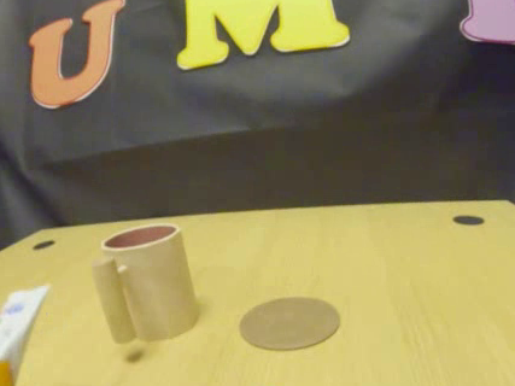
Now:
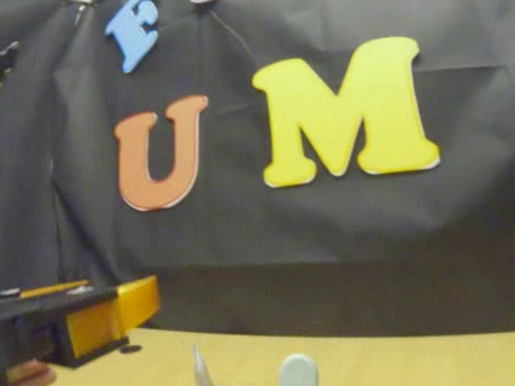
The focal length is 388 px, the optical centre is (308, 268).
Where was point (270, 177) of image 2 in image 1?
[183, 60]
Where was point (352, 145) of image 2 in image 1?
[265, 28]
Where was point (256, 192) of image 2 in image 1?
[168, 75]
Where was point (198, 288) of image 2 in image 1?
[109, 176]
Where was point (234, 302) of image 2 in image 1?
[145, 186]
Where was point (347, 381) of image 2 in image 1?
[262, 238]
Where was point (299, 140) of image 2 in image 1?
[214, 26]
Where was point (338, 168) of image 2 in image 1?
[250, 48]
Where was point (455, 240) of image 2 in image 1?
[362, 112]
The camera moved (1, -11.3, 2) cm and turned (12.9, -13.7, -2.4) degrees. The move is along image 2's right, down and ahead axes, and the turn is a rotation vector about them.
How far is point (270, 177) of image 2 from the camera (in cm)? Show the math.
In image 1: (183, 60)
Lens distortion: too large to triangulate
Estimated depth: about 77.9 cm
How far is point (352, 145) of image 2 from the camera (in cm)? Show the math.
In image 1: (265, 28)
Lens distortion: too large to triangulate
Estimated depth: about 70.5 cm
